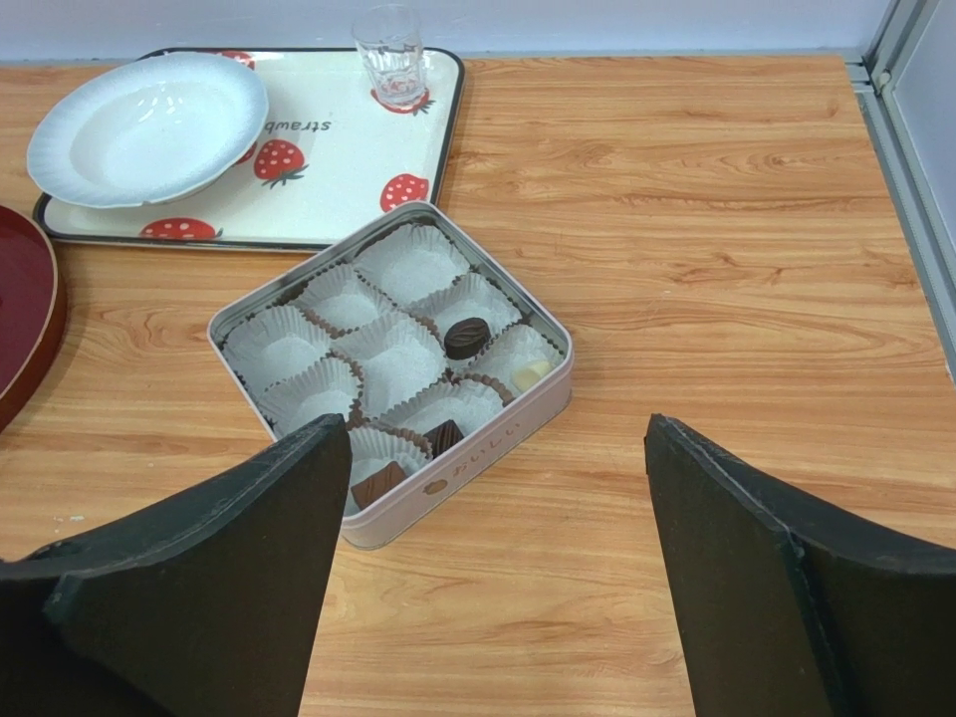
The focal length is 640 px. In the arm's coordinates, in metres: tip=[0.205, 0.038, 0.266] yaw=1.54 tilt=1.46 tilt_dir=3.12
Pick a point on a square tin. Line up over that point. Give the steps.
Square tin: at (547, 406)
Going straight down, the gripper lands at: (523, 633)
Gap right in the picture: about 0.019 m
Gap up in the picture: about 0.132 m
Picture right, in the arm's axes = (cos(yaw), sin(yaw)) = (cos(1.54), sin(1.54)) = (0.031, 1.000)
Picture up, in the arm's axes = (-sin(yaw), cos(yaw)) = (-1.000, 0.031)
Move = gap right * picture right + gap up * picture up = 0.019 * (0.031, 1.000) + 0.132 * (-1.000, 0.031) = (-0.131, 0.023) m
New position = tip + move = (0.205, 0.038) + (-0.131, 0.023) = (0.074, 0.061) m
Length of the move = sqrt((-0.131)^2 + 0.023^2) = 0.133 m
Lined up before moving (within 0.02 m)? 0.133 >= 0.02, so no
